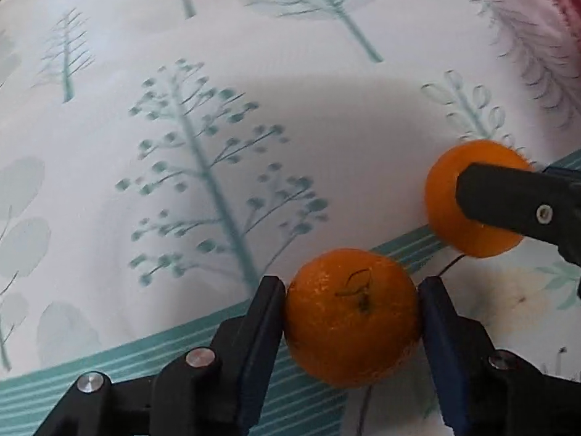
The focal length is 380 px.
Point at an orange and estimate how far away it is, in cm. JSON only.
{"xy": [353, 312], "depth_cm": 10.0}
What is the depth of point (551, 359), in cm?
13.7
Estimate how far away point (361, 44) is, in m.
0.196
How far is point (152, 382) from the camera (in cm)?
7.0
